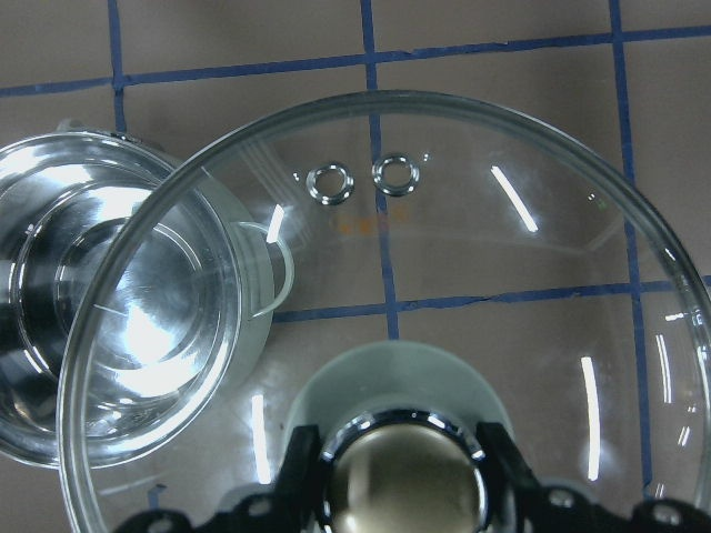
From the viewpoint of this photo, point x=671, y=338 is 49 centimetres away.
Looking at point x=621, y=383 and point x=218, y=275, the camera sits closer to point x=218, y=275.
Point x=621, y=383 lies at a distance from point x=621, y=362 of about 2 centimetres.
The vector from point x=671, y=338 to point x=451, y=446 has a length of 46 centimetres.
The distance between the camera and point x=451, y=446 comes out to 13 centimetres.
From the camera's viewpoint, the closer of point x=388, y=503 and point x=154, y=280 is point x=388, y=503.
The estimated distance from point x=154, y=280 to point x=388, y=503 is 31 centimetres.
